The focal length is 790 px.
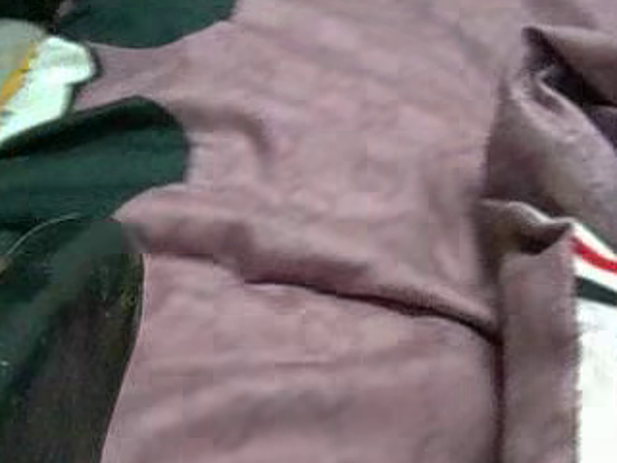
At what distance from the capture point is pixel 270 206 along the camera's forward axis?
0.23 metres

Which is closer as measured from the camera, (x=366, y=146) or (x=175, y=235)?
(x=175, y=235)

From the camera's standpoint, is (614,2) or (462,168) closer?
(462,168)

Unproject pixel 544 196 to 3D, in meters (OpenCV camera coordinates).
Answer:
(0.066, -0.010, 0.216)

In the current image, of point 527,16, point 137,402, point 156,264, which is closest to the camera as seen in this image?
point 137,402

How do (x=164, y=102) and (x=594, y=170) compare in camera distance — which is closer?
(x=594, y=170)

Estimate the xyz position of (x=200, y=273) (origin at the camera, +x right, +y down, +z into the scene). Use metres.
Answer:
(-0.028, 0.011, 0.204)

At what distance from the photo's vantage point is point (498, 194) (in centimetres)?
23.0

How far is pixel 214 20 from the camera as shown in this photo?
34.0 centimetres

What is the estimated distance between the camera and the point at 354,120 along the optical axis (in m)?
0.29

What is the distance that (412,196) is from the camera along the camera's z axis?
0.819ft

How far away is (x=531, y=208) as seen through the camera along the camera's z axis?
217 mm

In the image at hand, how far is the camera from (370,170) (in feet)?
0.84

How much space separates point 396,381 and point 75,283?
11.8cm

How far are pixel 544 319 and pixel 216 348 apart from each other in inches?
2.99

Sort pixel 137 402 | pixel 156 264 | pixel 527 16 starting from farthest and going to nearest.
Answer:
pixel 527 16
pixel 156 264
pixel 137 402

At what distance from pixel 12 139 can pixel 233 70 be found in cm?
8.5

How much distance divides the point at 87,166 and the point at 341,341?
9.8cm

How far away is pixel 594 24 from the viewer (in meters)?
0.45

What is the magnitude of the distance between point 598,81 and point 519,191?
38 millimetres

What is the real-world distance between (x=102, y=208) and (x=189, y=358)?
2.31 inches

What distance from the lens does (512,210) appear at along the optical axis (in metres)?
0.22

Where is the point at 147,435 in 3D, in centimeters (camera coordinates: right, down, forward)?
(-3.1, 3.9, 15.1)
